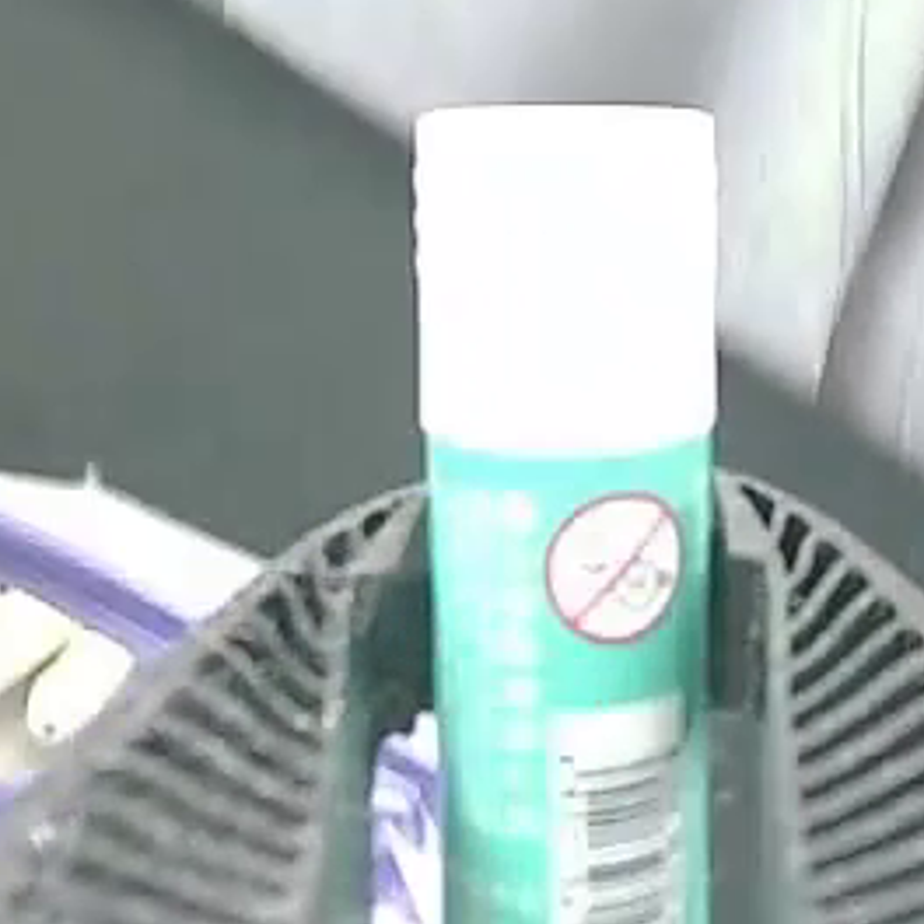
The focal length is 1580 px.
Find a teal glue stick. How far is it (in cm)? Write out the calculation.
Position in the image: (565, 222)
Edge pixels: (435, 605), (705, 605)
Span in the image = 705 − 435 = 270 px
True span ≈ 2.1 cm
Depth = focal length × true span / span in the image = 1580 × 2.1 / 270 = 12.3 cm
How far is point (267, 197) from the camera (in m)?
0.495
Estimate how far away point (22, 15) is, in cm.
53.2
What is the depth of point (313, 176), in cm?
50.8
